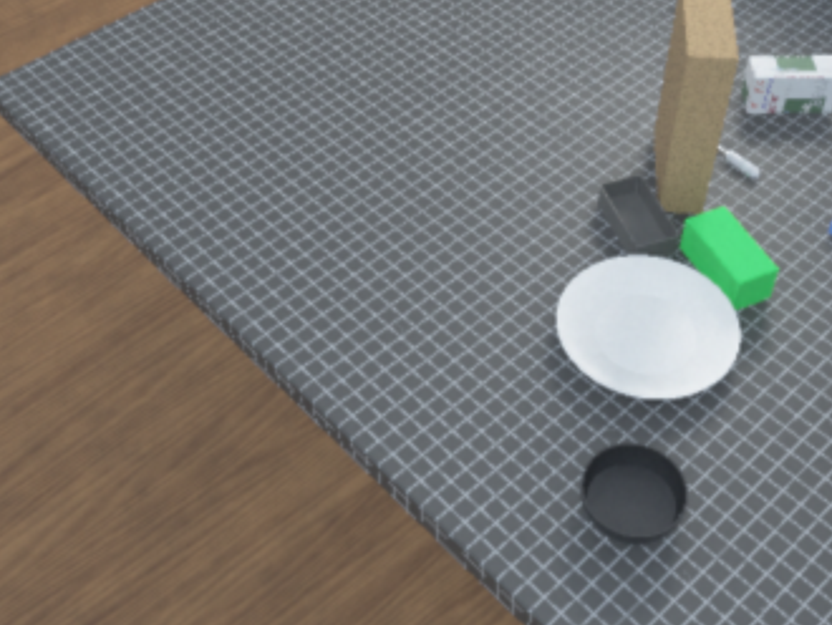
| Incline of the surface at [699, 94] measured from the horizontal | 90° |
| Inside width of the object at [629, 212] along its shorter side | 3.8 centimetres |
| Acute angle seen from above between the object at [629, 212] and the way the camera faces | 16° |
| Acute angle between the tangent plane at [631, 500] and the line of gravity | 90° |
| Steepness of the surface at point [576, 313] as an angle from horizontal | 22° |
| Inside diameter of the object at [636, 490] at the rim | 7.3 centimetres |
